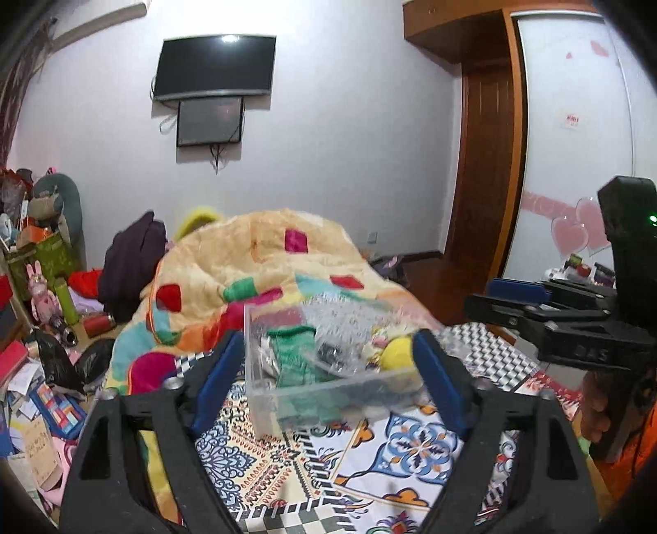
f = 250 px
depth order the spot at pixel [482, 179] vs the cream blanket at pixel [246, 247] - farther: The spot at pixel [482, 179].
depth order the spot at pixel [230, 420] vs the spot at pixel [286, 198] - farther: The spot at pixel [286, 198].
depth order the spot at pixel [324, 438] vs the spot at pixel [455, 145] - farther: The spot at pixel [455, 145].
